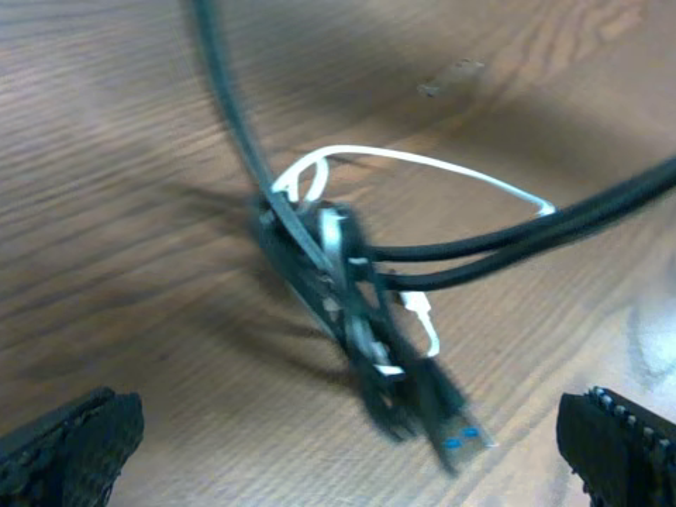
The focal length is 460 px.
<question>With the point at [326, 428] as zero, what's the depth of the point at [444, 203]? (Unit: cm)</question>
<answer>around 8.9cm</answer>
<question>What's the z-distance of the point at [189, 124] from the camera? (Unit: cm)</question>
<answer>around 29.0cm</answer>
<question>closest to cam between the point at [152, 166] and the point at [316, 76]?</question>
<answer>the point at [152, 166]</answer>
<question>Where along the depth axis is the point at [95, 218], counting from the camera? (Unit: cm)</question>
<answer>around 24.8cm</answer>
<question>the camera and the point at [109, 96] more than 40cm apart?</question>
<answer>no</answer>
